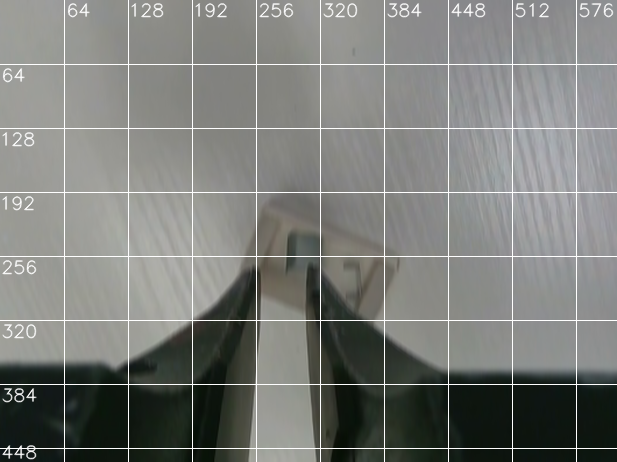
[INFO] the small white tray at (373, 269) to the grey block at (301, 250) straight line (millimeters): 28
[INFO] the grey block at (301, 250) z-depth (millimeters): 171
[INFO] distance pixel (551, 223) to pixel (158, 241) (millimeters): 144
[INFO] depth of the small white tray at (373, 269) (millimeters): 170
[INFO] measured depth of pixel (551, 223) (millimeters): 157
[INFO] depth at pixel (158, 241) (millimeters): 181
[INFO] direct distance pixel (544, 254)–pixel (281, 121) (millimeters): 102
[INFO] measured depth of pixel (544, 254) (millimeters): 160
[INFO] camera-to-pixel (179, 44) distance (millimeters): 158
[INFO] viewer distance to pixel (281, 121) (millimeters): 161
